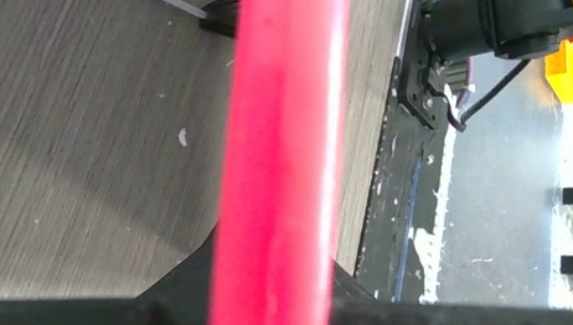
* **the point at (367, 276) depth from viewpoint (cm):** 44.3
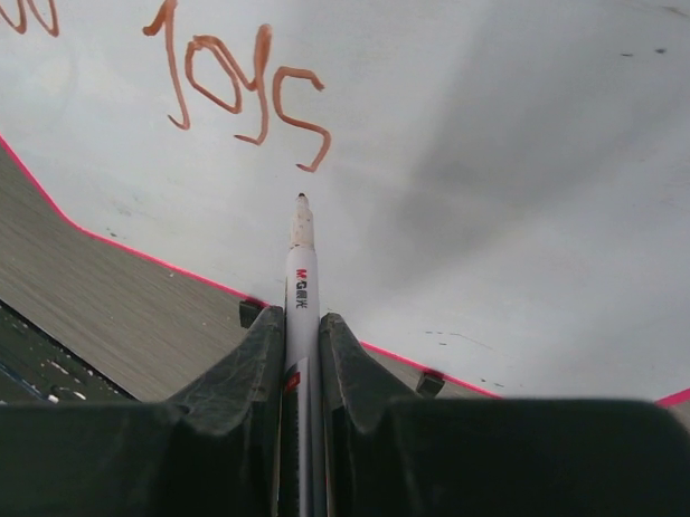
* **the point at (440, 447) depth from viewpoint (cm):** 3.3
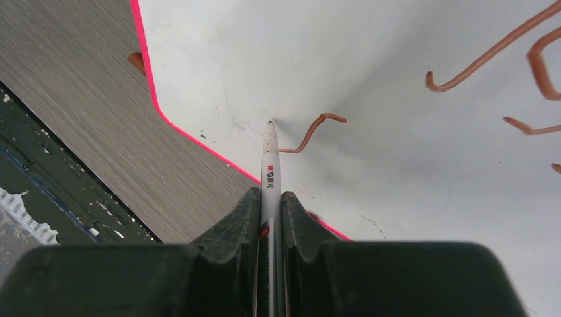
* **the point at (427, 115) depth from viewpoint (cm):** 12.2
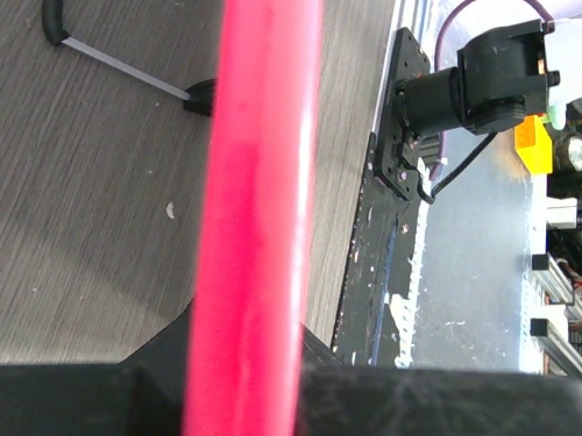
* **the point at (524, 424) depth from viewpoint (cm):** 3.3
